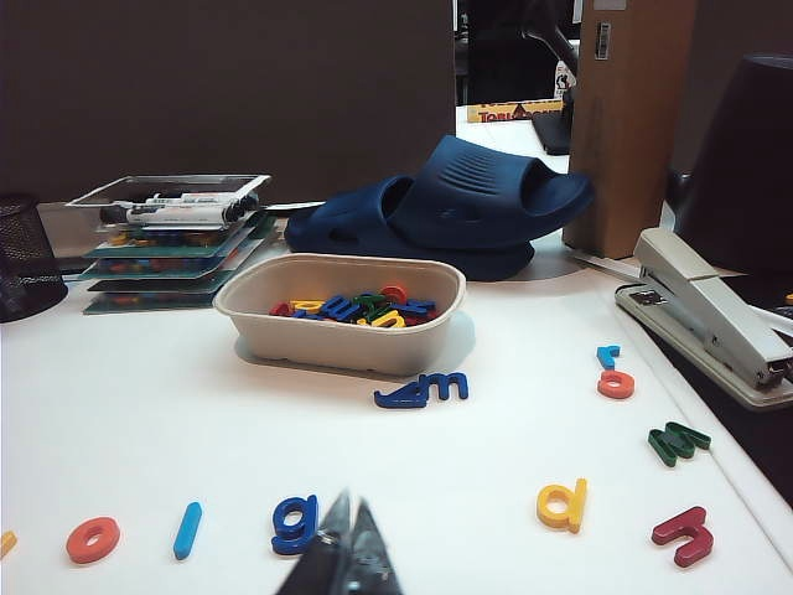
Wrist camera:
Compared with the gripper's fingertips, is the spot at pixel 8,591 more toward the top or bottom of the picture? The spot at pixel 8,591 is nearer the bottom of the picture than the gripper's fingertips.
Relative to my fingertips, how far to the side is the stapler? 20.2 centimeters to the right, more or less.
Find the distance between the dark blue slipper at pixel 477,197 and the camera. Close to 50.0 centimeters.
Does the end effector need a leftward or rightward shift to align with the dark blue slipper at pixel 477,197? Easy: right.
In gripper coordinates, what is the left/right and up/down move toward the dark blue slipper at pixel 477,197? Go 6.6 centimeters to the right and 10.6 centimeters down.
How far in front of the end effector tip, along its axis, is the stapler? About 28.6 centimeters.
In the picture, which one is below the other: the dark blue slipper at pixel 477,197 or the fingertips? The fingertips appear below the dark blue slipper at pixel 477,197 in the picture.
